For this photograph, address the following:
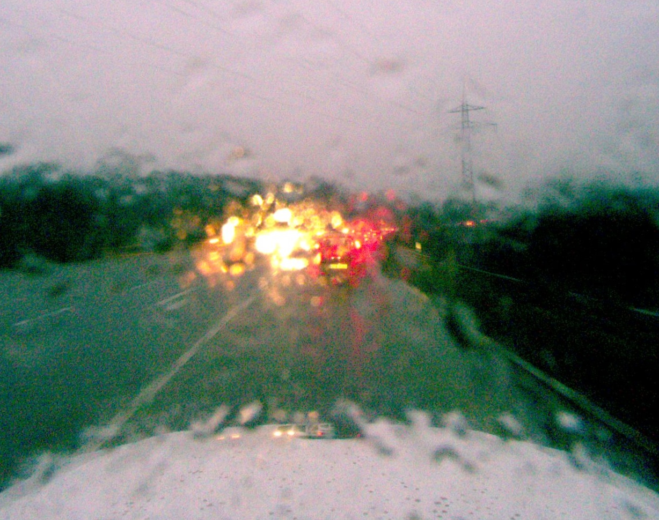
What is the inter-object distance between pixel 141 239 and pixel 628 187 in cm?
2818

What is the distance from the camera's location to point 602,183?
50.4ft

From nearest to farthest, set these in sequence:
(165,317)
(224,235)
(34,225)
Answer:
(165,317), (34,225), (224,235)

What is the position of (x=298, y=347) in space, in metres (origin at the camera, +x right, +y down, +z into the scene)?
(-0.42, 1.12, 6.89)

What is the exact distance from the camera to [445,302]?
427 inches

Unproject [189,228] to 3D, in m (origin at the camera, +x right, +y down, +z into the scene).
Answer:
(-11.09, -2.51, 40.42)

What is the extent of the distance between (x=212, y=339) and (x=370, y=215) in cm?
5402

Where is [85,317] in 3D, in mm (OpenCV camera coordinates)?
(-4293, 979, 9057)

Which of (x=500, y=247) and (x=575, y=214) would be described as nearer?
(x=575, y=214)

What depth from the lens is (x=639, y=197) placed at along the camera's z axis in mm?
13828

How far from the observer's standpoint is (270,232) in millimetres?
62150

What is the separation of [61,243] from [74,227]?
43.3 inches

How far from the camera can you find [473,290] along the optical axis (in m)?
11.7

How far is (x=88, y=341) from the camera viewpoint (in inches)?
280

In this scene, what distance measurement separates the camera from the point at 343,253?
1380 centimetres

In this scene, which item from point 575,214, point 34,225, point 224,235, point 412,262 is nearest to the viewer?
point 575,214

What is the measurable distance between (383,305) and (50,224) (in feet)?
69.4

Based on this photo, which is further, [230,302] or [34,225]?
[34,225]

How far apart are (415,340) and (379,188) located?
5414 cm

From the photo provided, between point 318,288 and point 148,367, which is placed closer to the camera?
point 148,367

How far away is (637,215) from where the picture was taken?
13.3 m

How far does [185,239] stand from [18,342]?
106 feet

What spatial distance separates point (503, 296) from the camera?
10.2 meters
